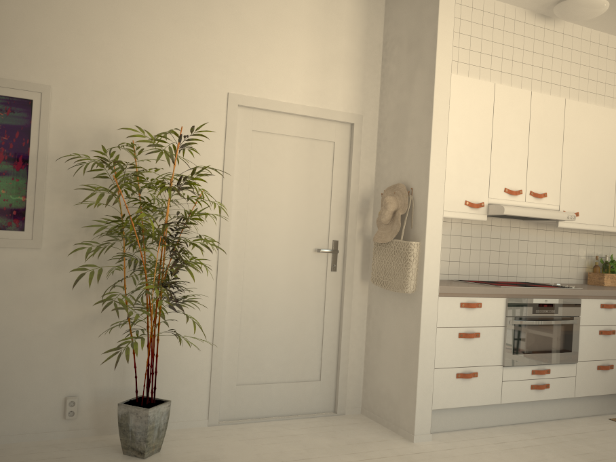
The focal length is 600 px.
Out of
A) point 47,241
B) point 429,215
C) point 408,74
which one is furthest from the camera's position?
point 408,74

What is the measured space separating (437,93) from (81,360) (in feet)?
8.42

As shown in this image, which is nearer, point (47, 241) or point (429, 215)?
point (47, 241)

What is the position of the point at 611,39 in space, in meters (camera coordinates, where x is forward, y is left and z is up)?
(4.68, -2.36, 1.49)

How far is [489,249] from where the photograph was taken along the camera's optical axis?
15.1ft

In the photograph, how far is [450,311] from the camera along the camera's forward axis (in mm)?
3739

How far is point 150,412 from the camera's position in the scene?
3.04 meters

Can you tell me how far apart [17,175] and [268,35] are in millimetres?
1703

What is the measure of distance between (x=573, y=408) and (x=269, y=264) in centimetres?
244

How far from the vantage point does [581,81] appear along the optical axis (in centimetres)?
455

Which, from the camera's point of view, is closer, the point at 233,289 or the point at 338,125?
the point at 233,289

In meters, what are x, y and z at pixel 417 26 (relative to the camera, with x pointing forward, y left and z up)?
(3.79, -0.69, 1.29)

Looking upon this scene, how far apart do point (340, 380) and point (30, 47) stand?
8.98 feet

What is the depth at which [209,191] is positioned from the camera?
3.64m

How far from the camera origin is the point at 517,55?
4261 millimetres

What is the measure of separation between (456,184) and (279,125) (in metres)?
1.24

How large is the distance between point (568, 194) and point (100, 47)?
11.1 ft

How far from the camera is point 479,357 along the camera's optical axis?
12.6ft

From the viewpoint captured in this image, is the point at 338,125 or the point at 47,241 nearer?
the point at 47,241

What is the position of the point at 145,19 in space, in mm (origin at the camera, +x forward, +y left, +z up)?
(3456, 931, 1213)

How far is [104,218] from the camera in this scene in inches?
133

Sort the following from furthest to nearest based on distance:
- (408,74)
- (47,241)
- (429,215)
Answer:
(408,74)
(429,215)
(47,241)

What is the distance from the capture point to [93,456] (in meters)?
3.06
